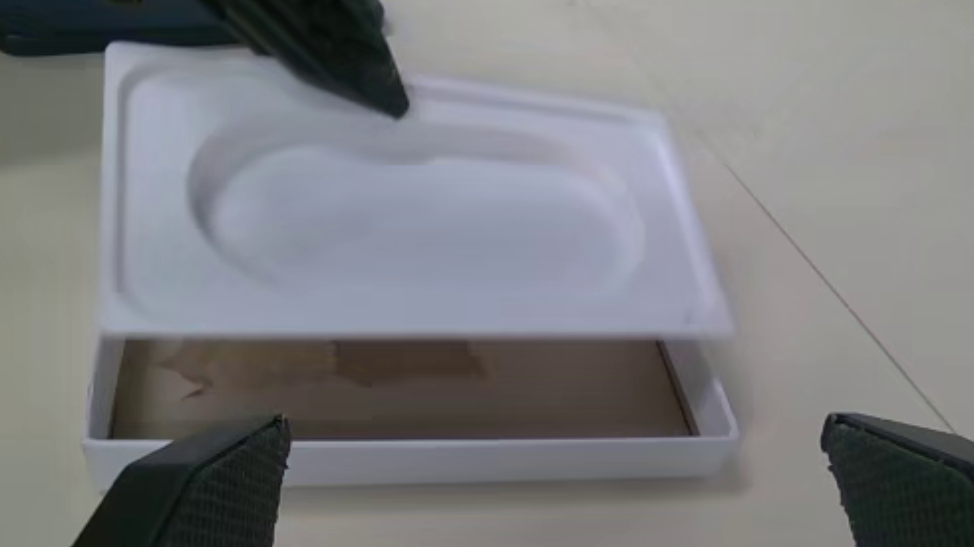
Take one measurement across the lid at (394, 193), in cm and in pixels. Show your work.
Real size ≈ 18.7 cm
Edges: (104, 189), (688, 199)
Size in the image = √((688 − 104)² + (199 − 189)²) = 584 px
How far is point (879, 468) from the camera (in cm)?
8.9
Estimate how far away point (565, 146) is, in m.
0.264
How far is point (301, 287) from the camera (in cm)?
21.4
